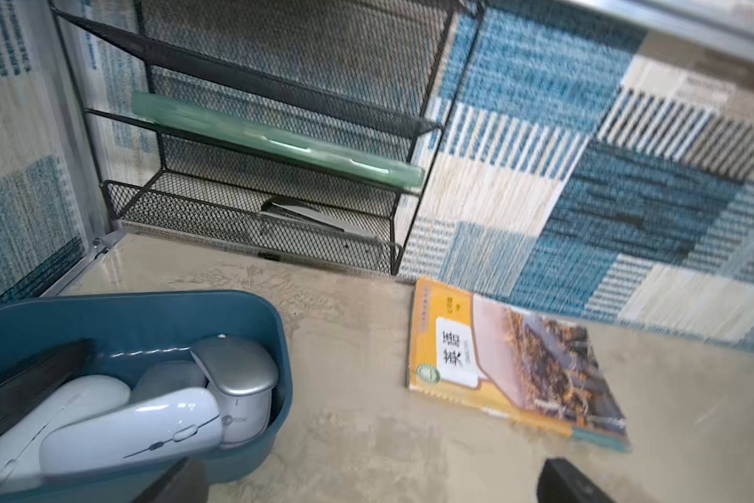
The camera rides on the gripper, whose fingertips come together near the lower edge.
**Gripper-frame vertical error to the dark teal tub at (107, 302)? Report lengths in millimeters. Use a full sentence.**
In the gripper frame, the vertical correction needed to align with the dark teal tub at (107, 302) is 79 mm down.

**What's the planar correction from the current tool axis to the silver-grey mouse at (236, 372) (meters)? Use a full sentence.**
The in-plane displacement from the gripper axis to the silver-grey mouse at (236, 372) amounts to 0.119 m left and 0.116 m down.

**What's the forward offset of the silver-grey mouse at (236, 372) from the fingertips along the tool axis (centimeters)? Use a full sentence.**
Along where the gripper points, the separation between its tips and the silver-grey mouse at (236, 372) is 16.8 cm.

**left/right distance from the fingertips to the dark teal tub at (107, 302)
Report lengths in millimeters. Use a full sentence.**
The horizontal offset in the image from the tool tip to the dark teal tub at (107, 302) is 247 mm left.

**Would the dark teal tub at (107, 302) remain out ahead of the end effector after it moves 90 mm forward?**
yes

